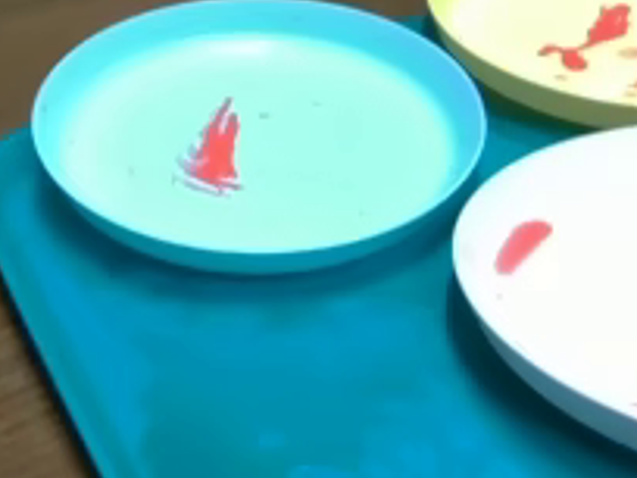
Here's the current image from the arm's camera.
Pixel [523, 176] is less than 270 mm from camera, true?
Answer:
No.
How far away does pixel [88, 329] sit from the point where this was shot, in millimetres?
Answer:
It's about 362 mm away.
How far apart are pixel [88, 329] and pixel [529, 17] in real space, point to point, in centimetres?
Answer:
It comes to 28.1 cm.
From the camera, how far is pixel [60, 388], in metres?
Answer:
The camera is 0.323 m from pixel [60, 388].
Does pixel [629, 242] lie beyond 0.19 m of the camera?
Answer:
Yes.
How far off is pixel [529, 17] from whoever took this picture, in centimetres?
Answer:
That's 52.6 cm.
